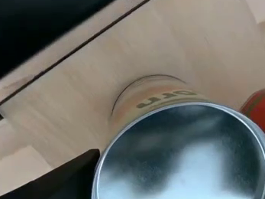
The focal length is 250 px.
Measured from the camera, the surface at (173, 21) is 19.3 centimetres away.
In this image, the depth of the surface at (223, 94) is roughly 20.7 centimetres.
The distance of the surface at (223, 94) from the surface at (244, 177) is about 12.8 centimetres.
